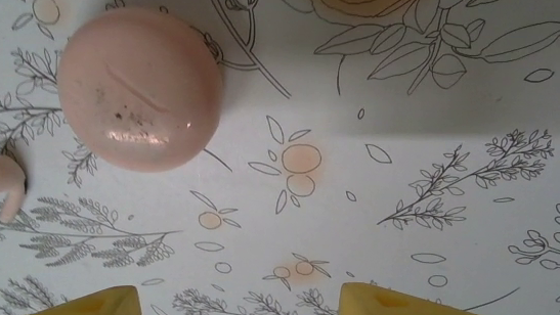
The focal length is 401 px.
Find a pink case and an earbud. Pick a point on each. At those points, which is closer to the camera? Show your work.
Pink case: pixel (142, 89), depth ≈ 10.8 cm
Earbud: pixel (2, 187), depth ≈ 14.6 cm
Compare the depths: 10.8 < 14.6
Closer to the camera: pink case
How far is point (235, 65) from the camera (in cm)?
12.2
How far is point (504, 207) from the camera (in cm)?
12.7
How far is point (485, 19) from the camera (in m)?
0.105
